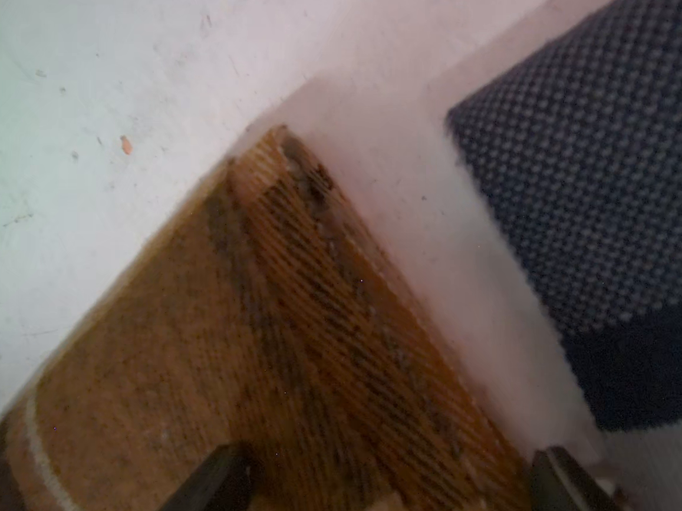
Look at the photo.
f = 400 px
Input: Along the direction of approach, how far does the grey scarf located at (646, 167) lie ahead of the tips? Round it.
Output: about 1 centimetre
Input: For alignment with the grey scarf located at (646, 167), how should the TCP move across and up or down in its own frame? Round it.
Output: right by 5 centimetres; up by 7 centimetres
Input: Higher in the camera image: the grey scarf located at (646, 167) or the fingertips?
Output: the grey scarf located at (646, 167)
